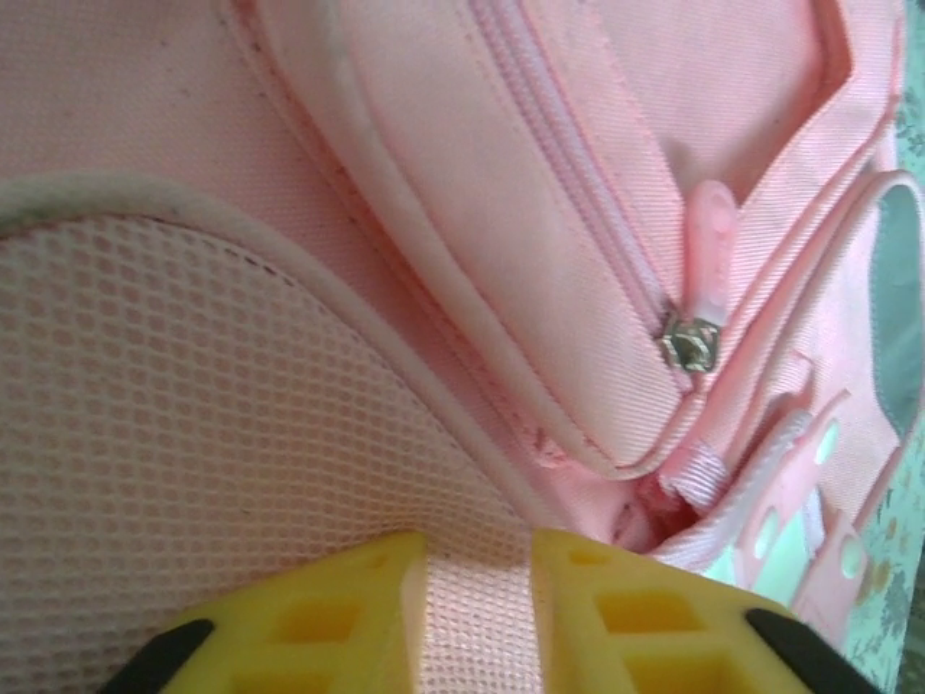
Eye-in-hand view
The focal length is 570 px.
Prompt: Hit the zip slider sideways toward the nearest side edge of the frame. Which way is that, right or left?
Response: right

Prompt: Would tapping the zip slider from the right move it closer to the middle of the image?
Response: yes

